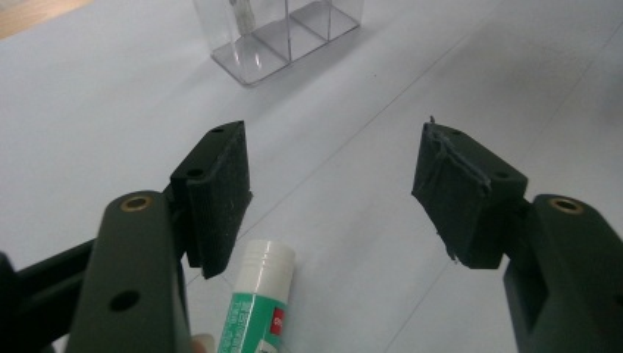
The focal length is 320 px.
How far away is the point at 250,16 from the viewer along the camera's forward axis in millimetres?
203

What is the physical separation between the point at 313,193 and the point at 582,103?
0.210 meters

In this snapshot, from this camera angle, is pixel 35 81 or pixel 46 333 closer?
pixel 46 333

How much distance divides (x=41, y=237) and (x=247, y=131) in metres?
0.133

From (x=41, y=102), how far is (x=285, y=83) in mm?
184

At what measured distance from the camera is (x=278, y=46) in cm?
23.6

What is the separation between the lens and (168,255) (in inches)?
2.49

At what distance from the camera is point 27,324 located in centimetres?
6.1

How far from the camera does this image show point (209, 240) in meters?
0.085

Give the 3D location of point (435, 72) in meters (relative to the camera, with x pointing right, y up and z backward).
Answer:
(0.098, 0.082, -0.250)

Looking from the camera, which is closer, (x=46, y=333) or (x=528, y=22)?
(x=46, y=333)

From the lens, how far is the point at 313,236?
0.177 m

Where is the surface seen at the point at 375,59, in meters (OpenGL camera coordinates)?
(0.052, 0.095, -0.259)

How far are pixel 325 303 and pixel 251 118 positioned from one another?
134mm

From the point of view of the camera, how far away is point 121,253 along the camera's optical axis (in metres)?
0.063

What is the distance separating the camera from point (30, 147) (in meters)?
0.214

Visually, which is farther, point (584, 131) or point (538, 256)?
point (584, 131)

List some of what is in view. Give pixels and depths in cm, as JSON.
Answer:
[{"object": "glue stick", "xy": [256, 302], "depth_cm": 13.6}, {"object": "organizer", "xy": [278, 37], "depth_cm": 23.0}]
